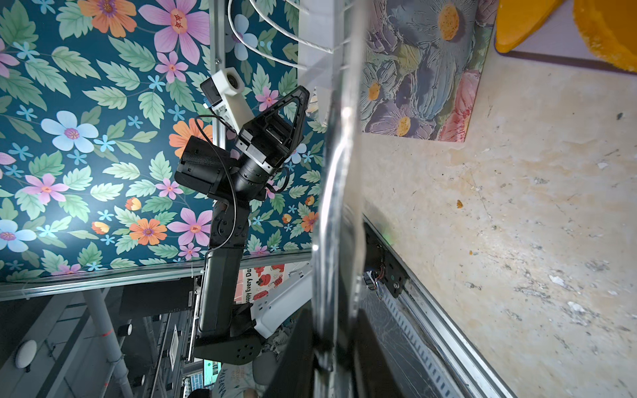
The point at <525, 324> lies at roughly 29.4 cm from the camera.
The point at <550, 47> lies at roughly 26.7 cm from the camera.
The point at <260, 265> lies at roughly 82.9 cm from the camera.
The point at <588, 376> lies at roughly 24.2 cm from the camera.
